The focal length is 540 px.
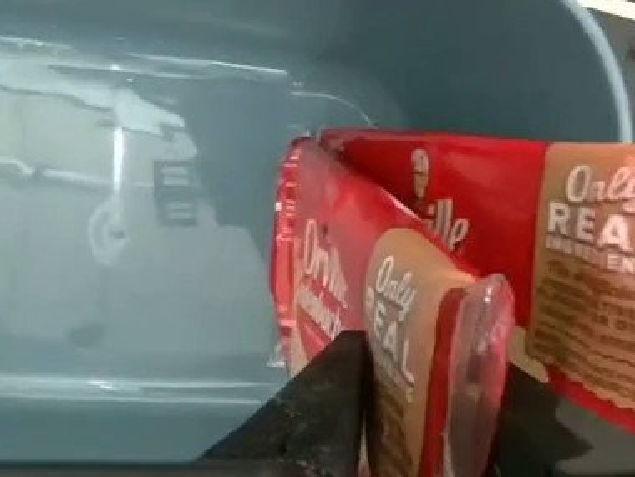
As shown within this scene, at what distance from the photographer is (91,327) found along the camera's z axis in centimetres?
22.9

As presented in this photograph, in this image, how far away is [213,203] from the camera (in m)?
0.223

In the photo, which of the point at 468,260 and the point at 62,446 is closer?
the point at 468,260

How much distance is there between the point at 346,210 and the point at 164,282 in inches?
5.27

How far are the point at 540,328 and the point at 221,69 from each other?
15.8 centimetres

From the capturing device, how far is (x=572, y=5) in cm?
11.4

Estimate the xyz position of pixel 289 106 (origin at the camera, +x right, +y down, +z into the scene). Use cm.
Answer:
(-1.1, -5.2, 21.7)

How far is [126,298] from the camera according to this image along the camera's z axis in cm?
22.8

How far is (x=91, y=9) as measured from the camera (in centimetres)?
19.2

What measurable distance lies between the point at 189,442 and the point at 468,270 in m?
0.180

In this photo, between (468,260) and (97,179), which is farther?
(97,179)

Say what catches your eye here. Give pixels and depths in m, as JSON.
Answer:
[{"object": "red popcorn bag", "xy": [416, 370], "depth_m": 0.077}]

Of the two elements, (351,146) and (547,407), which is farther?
(351,146)

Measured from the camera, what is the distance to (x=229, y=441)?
2.49 inches

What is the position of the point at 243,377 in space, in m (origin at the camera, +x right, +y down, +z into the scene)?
(-0.033, 0.062, 0.240)

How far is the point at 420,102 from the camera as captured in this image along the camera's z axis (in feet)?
0.666

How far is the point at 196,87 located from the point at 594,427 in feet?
0.615

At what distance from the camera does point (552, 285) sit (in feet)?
0.322
